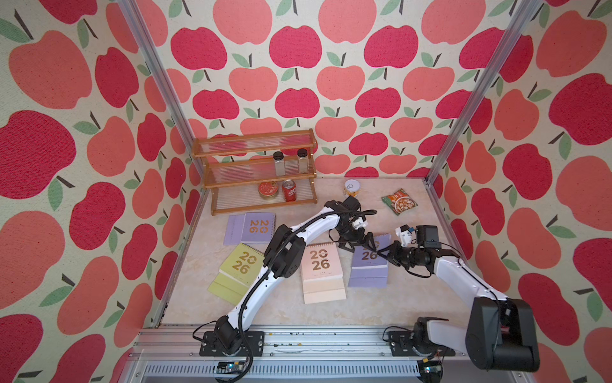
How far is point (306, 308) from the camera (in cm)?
82.5
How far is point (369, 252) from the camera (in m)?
0.894
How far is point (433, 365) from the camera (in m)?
0.737
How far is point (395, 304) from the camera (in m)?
0.837
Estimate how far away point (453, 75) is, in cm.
87.7
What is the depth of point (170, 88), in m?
0.891
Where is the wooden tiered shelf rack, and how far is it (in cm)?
(252, 170), 117.9 cm
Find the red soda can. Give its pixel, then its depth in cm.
(289, 187), 104.0 cm
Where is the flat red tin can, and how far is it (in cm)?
(267, 190), 111.6 cm
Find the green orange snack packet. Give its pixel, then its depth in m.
(402, 202), 1.094 m
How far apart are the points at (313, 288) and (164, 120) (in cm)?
86.0
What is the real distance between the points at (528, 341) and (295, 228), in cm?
51.8
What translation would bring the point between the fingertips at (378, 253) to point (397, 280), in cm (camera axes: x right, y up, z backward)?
7.9, -10.7, -1.5
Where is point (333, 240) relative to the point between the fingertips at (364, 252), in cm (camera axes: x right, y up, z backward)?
-13.3, 6.0, 7.8
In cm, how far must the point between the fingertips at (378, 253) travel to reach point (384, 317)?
21.5
